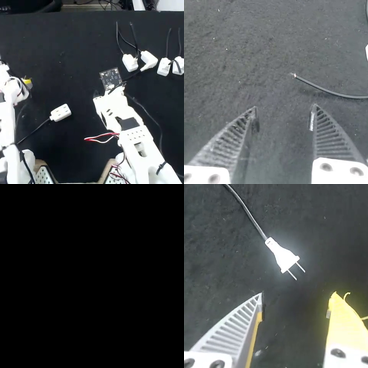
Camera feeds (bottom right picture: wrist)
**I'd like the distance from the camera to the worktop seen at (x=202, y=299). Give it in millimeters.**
About 187 mm.

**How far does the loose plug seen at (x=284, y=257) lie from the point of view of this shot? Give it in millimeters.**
Estimated at 198 mm.

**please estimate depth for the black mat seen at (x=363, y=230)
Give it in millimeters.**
The depth is 208 mm.

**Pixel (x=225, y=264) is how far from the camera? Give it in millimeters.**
193 mm, roughly.

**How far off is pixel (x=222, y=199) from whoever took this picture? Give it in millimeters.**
It's about 199 mm away.

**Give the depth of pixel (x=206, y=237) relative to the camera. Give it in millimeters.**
The camera is 194 mm from pixel (x=206, y=237).

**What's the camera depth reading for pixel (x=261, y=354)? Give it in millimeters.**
Roughly 187 mm.

